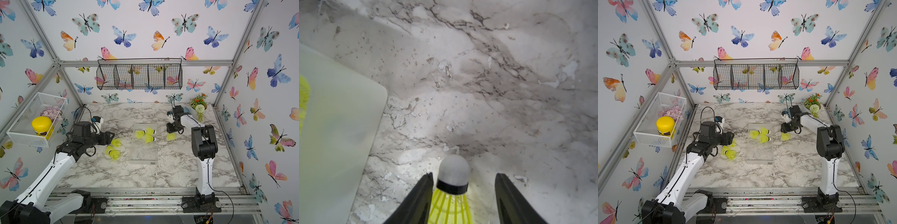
Q1. If I want the fingers aimed exactly at the lone shuttlecock seen at 452,174, how do I shift them without going forward in meters?
A1. 0.006 m left, then 0.006 m up

